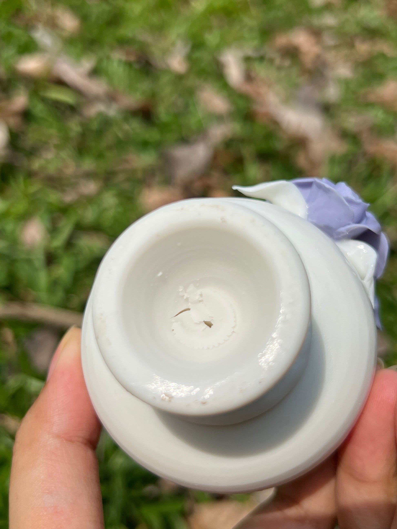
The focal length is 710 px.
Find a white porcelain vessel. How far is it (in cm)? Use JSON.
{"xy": [230, 341], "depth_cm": 14.9}
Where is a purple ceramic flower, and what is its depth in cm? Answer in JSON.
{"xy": [342, 215], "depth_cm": 18.2}
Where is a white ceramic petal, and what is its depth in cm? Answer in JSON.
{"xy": [278, 195], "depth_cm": 18.4}
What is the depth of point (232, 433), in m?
0.158
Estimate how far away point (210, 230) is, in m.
0.150
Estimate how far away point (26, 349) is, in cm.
25.6
